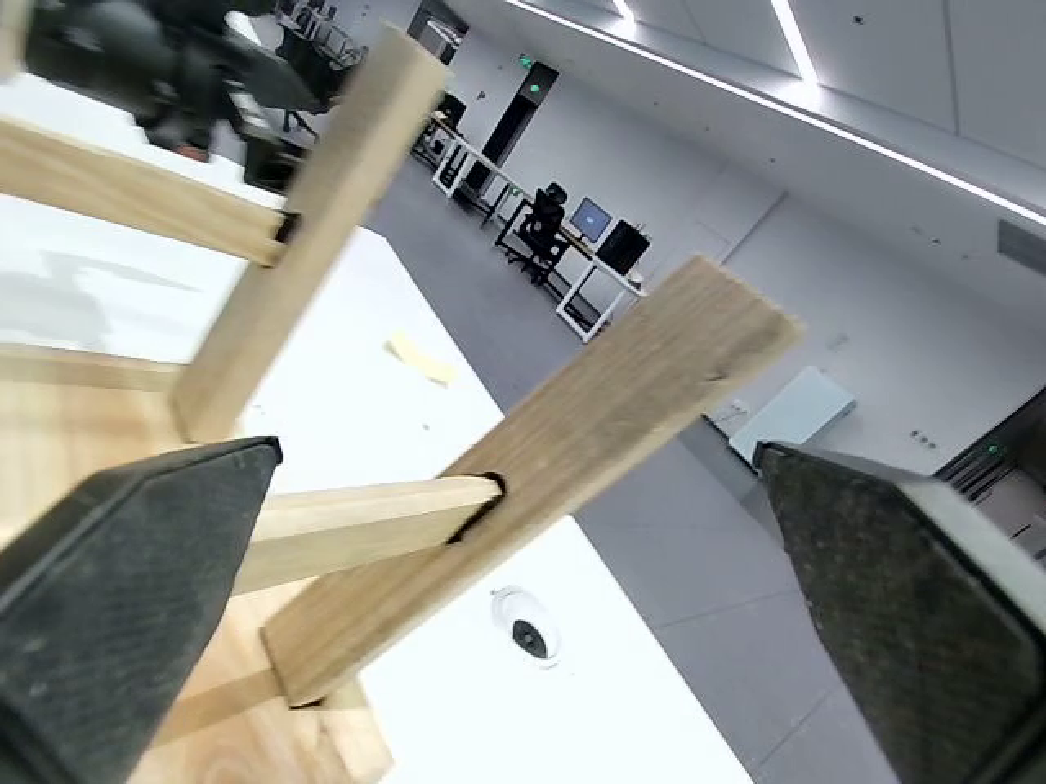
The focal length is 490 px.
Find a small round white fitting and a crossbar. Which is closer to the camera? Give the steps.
Small round white fitting: at (523, 631), depth: about 31.9 cm
Crossbar: at (368, 512), depth: about 13.9 cm
Comparison: 13.9 < 31.9
Closer to the camera: crossbar
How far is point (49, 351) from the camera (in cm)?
26.5
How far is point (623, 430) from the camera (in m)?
0.163
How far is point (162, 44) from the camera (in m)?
0.242
